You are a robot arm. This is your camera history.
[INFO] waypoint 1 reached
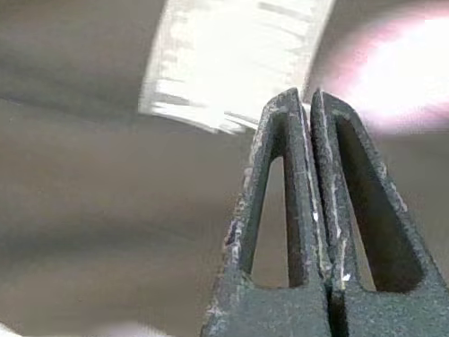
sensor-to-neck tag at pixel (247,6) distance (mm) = 201
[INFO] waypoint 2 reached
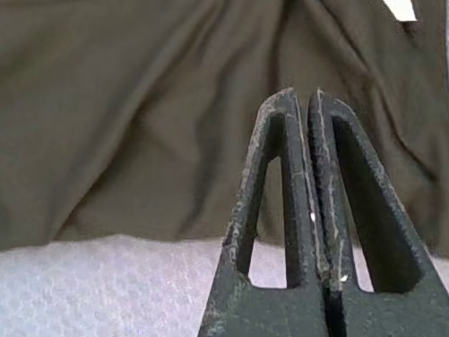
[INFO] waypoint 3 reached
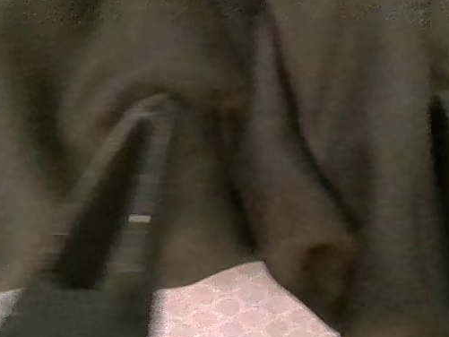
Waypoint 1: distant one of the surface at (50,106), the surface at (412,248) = surface at (50,106)
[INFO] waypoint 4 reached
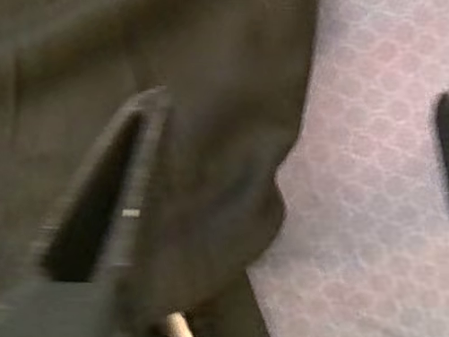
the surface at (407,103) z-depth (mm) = 167
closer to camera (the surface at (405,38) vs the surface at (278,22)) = surface at (278,22)
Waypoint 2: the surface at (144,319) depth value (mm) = 301
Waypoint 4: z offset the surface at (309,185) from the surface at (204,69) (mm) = 36
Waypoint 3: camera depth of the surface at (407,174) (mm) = 93
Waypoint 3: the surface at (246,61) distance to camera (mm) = 104
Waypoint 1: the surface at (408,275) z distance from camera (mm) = 87
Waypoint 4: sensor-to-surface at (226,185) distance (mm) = 139
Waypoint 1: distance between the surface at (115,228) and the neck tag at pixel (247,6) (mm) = 93
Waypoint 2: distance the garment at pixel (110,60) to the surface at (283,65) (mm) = 78
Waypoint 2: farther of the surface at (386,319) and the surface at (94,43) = surface at (94,43)
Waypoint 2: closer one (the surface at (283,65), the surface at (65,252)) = surface at (283,65)
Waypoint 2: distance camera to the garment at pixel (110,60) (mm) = 261
